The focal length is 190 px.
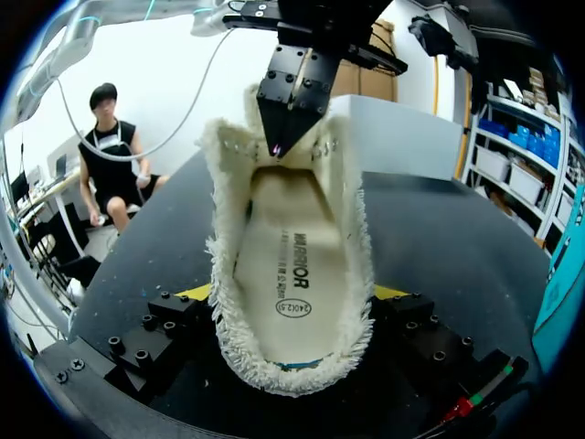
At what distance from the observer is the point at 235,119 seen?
4.334 ft

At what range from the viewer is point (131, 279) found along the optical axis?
0.380 ft

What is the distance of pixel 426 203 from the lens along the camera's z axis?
241 mm

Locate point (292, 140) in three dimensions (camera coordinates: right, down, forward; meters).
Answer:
(0.000, -0.049, 0.117)

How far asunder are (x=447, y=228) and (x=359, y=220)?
19.0cm

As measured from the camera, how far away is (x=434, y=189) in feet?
0.953

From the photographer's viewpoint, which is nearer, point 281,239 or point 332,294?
point 332,294

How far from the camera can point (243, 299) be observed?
0.090m

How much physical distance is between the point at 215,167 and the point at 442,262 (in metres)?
0.200

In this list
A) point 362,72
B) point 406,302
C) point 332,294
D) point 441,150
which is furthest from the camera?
point 362,72

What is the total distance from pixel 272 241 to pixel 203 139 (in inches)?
3.14

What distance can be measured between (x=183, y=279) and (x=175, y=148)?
165.1cm

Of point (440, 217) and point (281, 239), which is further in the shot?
point (440, 217)

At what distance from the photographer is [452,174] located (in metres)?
0.341

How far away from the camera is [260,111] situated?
0.360ft

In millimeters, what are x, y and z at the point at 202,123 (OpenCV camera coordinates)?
(-718, -748, 1292)

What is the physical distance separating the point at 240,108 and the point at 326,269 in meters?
1.514

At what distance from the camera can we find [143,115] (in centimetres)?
114.2

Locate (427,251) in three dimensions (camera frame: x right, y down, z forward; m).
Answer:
(0.130, 0.034, 0.153)

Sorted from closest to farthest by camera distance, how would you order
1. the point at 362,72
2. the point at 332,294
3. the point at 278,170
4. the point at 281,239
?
the point at 332,294 → the point at 281,239 → the point at 278,170 → the point at 362,72

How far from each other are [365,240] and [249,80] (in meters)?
1.553

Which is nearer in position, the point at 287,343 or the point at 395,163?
the point at 287,343

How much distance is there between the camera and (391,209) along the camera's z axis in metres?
0.221
